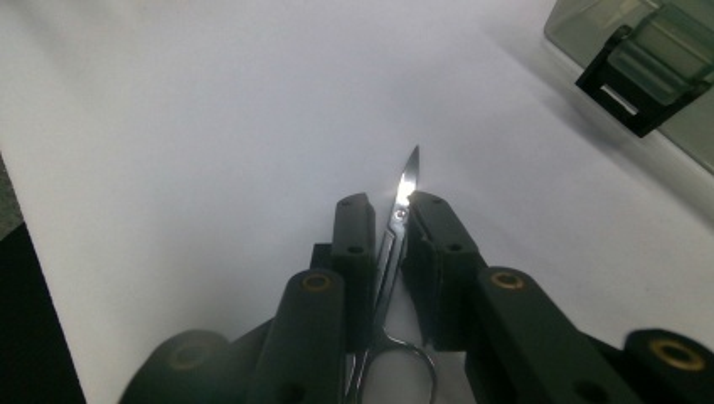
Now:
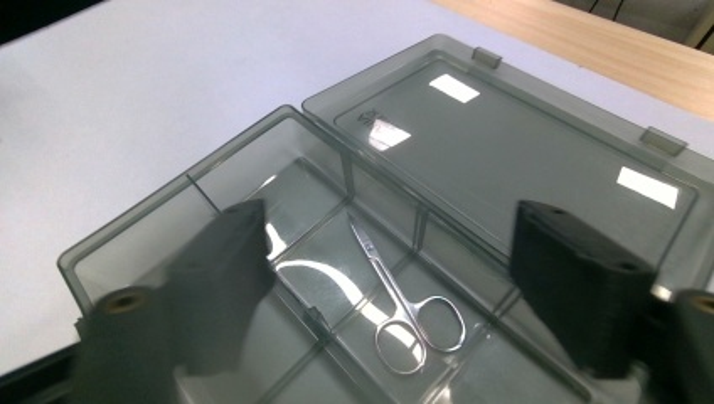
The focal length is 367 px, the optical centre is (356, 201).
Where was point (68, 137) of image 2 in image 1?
out of view
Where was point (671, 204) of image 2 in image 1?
out of view
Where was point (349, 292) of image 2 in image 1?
out of view
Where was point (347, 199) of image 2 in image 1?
out of view
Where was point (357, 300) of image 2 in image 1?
out of view
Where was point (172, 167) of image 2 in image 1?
out of view
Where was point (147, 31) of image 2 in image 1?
out of view
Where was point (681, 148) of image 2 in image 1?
out of view
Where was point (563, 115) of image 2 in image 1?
out of view
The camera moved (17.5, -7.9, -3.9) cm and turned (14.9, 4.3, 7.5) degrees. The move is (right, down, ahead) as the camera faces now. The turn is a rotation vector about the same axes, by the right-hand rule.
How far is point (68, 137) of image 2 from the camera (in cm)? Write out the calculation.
Same point in image 1: out of view, so can't triangulate
Depth ≈ 25.8 cm
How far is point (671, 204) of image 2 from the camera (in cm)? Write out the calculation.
Same point in image 1: out of view, so can't triangulate
Depth ≈ 18.8 cm
